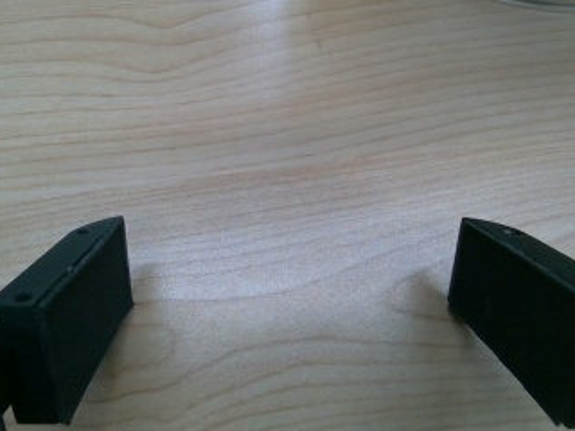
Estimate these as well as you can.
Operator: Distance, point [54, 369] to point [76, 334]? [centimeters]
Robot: I'd say 0.8cm.
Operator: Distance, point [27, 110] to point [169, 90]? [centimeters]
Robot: I'd say 5.7cm.
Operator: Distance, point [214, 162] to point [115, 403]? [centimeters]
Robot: I'd say 8.4cm.
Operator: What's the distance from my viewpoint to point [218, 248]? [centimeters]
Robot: Maybe 12.7cm.
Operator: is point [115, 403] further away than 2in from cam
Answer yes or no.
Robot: Yes
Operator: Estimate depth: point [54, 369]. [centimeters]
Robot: I'd estimate 6.2cm.
